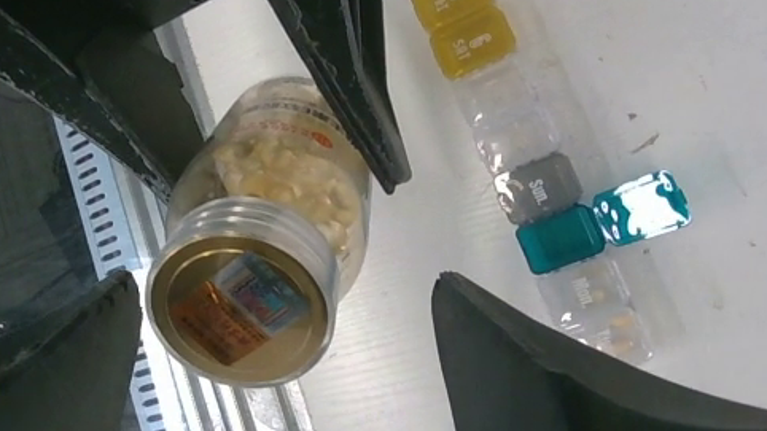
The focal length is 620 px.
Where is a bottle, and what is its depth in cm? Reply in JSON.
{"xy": [253, 269], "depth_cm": 12.1}
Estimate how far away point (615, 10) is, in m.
0.333
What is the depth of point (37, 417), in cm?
8.7
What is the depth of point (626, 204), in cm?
30.3
